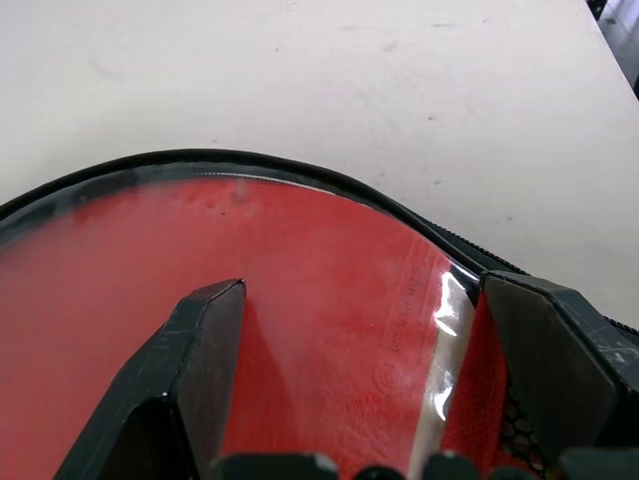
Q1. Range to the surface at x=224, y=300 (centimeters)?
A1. 9.2 cm

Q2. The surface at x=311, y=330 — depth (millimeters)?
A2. 104 mm

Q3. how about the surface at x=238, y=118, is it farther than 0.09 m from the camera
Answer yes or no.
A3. yes

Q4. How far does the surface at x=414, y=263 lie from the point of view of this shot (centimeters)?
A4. 11.0 cm

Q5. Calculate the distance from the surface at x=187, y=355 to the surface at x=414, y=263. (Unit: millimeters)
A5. 67 mm

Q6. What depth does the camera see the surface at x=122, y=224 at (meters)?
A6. 0.129 m

